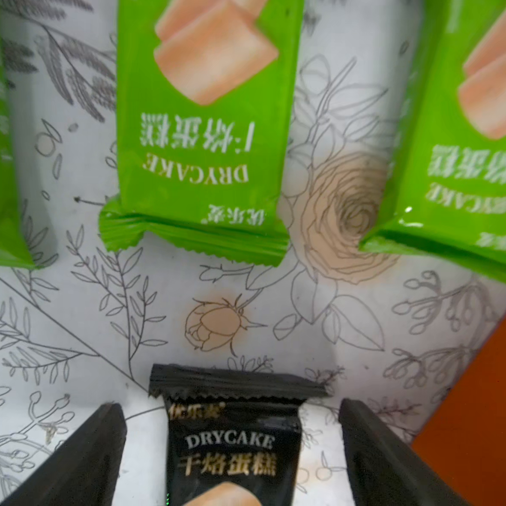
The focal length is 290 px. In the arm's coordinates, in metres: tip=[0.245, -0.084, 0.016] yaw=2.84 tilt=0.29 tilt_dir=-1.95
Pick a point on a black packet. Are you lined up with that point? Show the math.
Black packet: pixel (233, 450)
Spot straight below the gripper: (224, 412)
Offset right in the image ≈ 0.003 m
Offset up in the image ≈ -0.012 m
Image right, in the arm's axes = (cos(yaw), sin(yaw)) = (cos(2.84), sin(2.84)) = (-0.955, 0.297)
Image up, in the arm's axes = (-sin(yaw), cos(yaw)) = (-0.297, -0.955)
Move = offset right × image right + offset up × image up = 0.003 × (-0.955, 0.297) + (-0.012) × (-0.297, -0.955) = (0.001, 0.012) m
New position = tip + move = (0.245, -0.084) + (0.001, 0.012) = (0.246, -0.072) m
Length of the move = √(0.001² + 0.012²) = 0.012 m
Lined up (within 0.02 m)? 0.012 < 0.02, so yes
